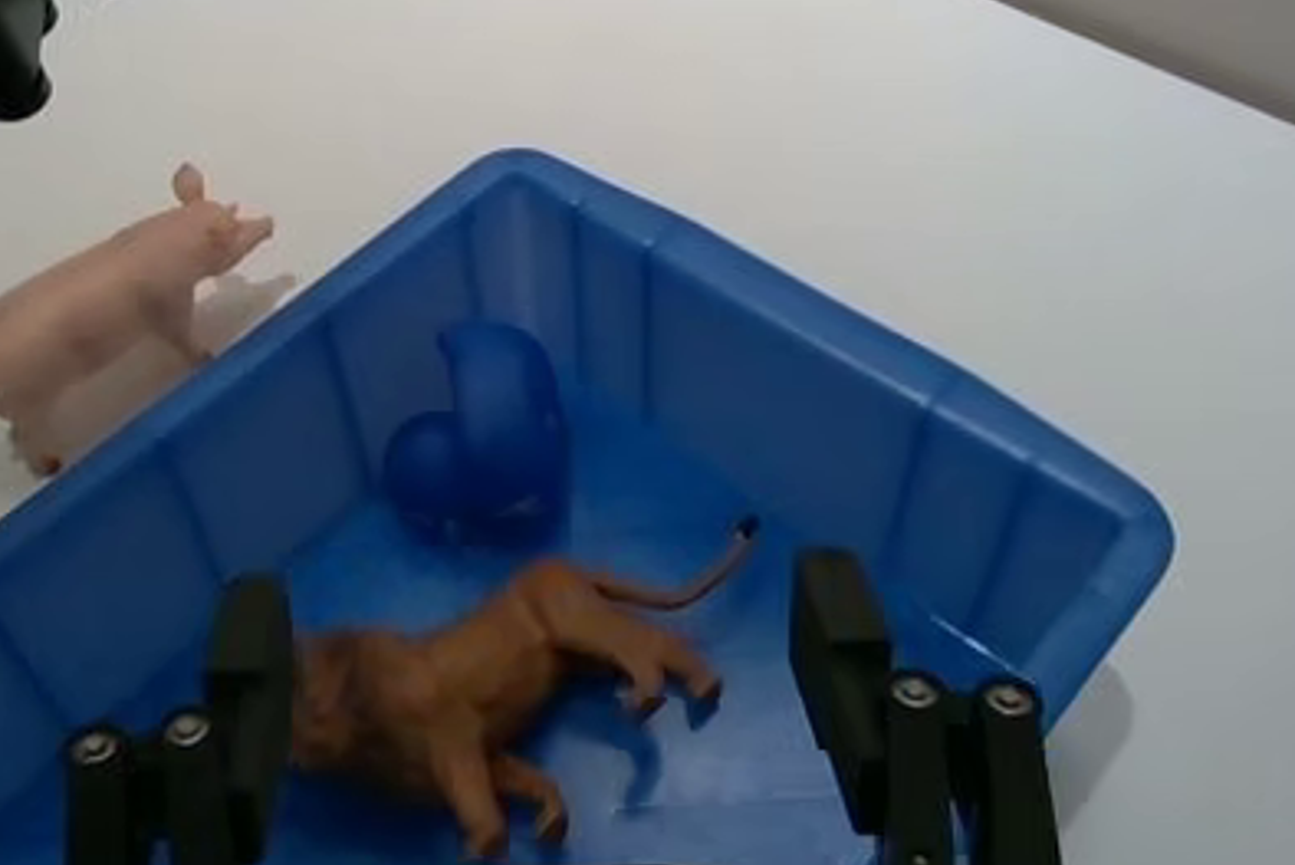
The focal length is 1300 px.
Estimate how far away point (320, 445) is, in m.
0.316
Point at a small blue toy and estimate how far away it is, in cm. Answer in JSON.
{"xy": [484, 465], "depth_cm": 31.3}
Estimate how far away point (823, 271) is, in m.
0.394
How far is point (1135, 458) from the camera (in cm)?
34.0
